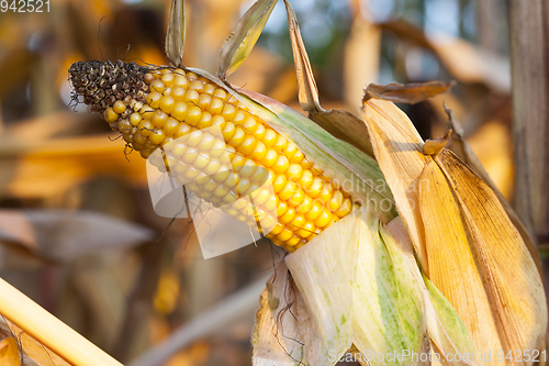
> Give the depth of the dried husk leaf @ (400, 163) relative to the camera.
Approx. 22.5 cm
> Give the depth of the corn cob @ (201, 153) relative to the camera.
Approx. 21.4 cm
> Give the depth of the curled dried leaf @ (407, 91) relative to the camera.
Approx. 20.1 cm
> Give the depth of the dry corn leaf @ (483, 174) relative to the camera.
Approx. 26.1 cm
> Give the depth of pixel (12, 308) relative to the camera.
Approx. 18.7 cm
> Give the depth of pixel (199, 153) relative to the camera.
Approx. 21.4 cm
